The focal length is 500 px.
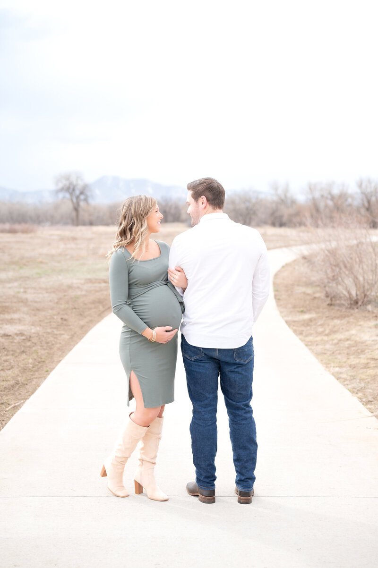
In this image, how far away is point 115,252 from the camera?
9.52 ft

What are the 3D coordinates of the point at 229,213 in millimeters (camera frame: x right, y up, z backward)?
(5141, 8959, -63500)

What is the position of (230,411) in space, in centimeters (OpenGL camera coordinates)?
(25, -78, -303)

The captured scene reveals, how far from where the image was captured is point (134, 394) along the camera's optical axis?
9.85 feet

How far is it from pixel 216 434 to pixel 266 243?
95.0ft

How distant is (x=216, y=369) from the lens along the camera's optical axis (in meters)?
2.99

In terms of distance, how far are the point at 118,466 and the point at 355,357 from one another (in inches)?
182

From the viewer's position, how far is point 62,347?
751cm

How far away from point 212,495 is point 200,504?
9 centimetres

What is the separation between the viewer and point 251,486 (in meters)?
2.99

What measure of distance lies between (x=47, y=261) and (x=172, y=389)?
769 inches

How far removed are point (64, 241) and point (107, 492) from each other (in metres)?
32.6

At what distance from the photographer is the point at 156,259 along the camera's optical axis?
299 centimetres

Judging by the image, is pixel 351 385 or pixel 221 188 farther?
pixel 351 385

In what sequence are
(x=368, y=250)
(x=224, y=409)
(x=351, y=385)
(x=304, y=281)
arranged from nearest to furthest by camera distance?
1. (x=224, y=409)
2. (x=351, y=385)
3. (x=368, y=250)
4. (x=304, y=281)

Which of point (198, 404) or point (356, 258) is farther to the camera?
point (356, 258)

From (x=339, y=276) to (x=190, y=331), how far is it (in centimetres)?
783

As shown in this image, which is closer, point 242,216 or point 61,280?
point 61,280

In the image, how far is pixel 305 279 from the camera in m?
14.5

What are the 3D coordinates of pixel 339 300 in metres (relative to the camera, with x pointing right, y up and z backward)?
(3.27, -0.35, -10.85)

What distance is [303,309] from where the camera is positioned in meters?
10.6

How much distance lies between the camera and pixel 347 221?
10.1 m

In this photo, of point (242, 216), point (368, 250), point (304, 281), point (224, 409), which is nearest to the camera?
point (224, 409)
